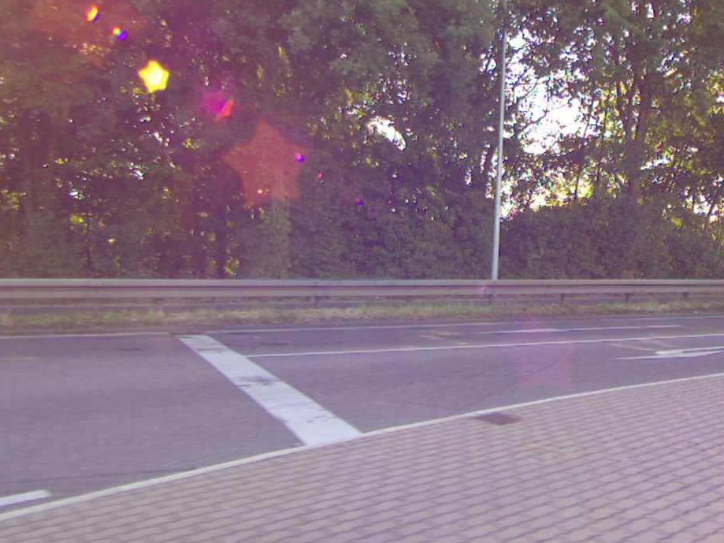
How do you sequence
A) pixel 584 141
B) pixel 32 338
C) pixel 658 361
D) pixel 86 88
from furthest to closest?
pixel 584 141
pixel 86 88
pixel 32 338
pixel 658 361

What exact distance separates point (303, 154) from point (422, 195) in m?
3.59

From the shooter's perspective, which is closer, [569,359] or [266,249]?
[569,359]

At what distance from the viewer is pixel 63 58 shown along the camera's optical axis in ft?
50.6

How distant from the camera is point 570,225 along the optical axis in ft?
71.4

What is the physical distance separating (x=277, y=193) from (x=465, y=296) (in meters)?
4.96

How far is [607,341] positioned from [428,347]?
295 centimetres

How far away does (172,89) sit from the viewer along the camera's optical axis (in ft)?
54.4

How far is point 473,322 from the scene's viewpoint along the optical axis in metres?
13.7

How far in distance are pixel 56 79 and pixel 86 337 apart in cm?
647

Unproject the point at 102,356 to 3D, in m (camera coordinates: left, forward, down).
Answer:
(3.01, 9.42, 0.95)

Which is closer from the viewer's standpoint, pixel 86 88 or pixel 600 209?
pixel 86 88

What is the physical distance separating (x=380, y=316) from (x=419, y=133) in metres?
6.61

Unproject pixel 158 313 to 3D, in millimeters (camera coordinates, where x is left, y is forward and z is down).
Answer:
(3406, 13485, 670)

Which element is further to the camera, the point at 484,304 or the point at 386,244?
the point at 386,244

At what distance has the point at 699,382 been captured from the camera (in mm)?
7368

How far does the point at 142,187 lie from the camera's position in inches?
726

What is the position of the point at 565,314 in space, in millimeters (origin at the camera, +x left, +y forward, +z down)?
(-4279, 16042, 867)

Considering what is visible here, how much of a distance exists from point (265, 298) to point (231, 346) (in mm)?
4270

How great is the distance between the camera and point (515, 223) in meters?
21.4

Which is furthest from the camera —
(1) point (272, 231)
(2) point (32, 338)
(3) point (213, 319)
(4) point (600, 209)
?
(4) point (600, 209)

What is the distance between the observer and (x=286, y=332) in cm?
1227

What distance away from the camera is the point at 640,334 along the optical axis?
1230 cm
